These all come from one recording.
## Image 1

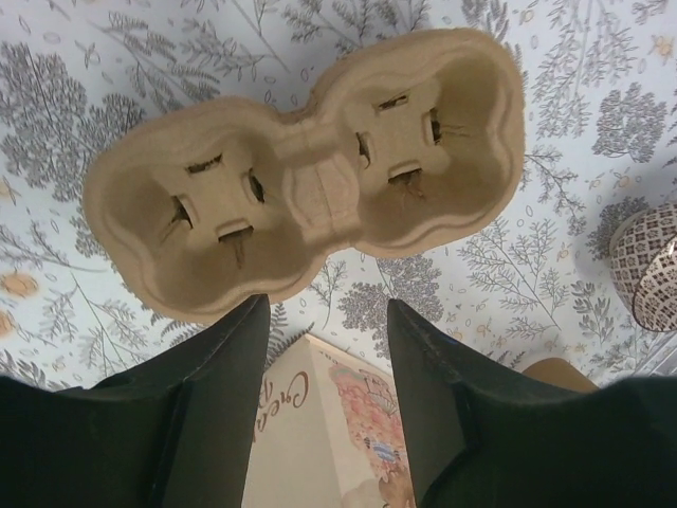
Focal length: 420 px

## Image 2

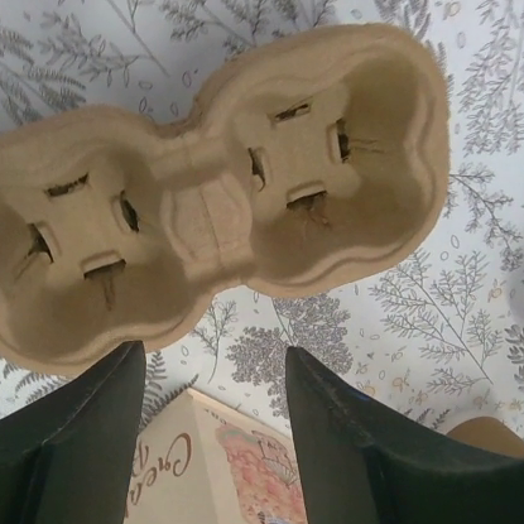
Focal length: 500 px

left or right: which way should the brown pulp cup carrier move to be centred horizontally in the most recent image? right
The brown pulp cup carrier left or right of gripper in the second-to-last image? left
